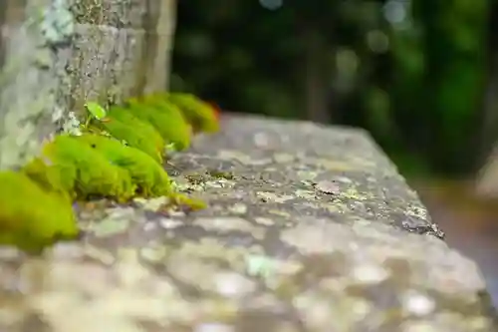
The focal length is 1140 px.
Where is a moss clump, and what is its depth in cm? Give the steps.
Location: (79, 171)
Endpoints: (36, 159), (134, 188)
Apparent span = sqrt((134 - 36)^2 + (188 - 159)^2) = 102 px
Physical span ≈ 4.5 cm
Depth = focal length * physical span / apparent span = 1140 * 4.5 / 102 = 50.3 cm
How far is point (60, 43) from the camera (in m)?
0.494
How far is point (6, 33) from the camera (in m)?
0.474
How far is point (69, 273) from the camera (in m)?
0.431
